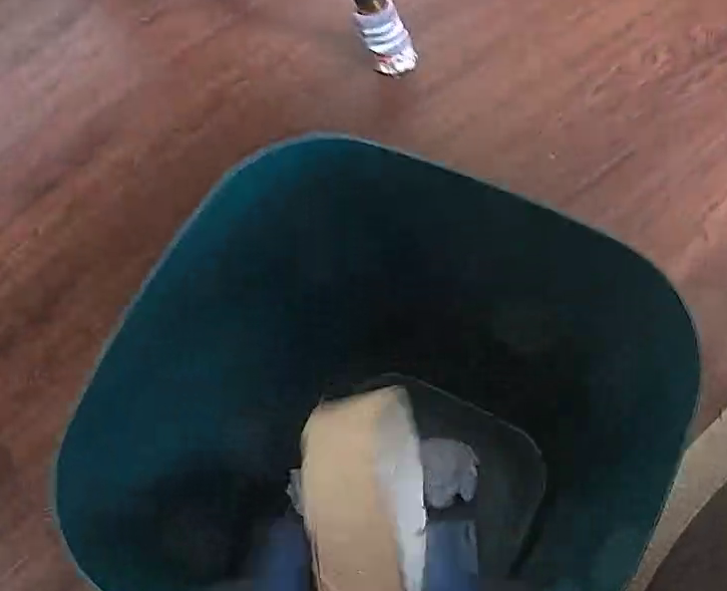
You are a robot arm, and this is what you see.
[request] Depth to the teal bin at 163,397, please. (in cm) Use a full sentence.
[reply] Seen from the camera, the teal bin at 163,397 lies at a depth of 28.9 centimetres.
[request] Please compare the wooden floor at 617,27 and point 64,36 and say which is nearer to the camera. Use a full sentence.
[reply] In the depth comparison of the wooden floor at 617,27 and point 64,36, the closer one is the wooden floor at 617,27.
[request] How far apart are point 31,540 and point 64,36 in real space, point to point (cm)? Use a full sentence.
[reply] In the real scene, point 31,540 and point 64,36 are separated by 73.2 centimetres, point to point.
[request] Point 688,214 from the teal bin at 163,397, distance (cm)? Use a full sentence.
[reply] The vector from point 688,214 to the teal bin at 163,397 has a length of 50.4 centimetres.
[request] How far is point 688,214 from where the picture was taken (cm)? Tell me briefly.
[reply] The camera sees point 688,214 at a depth of 54.2 centimetres.
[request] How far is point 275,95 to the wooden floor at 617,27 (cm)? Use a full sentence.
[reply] The estimated distance from the wooden floor at 617,27 to point 275,95 is 41.9 centimetres.
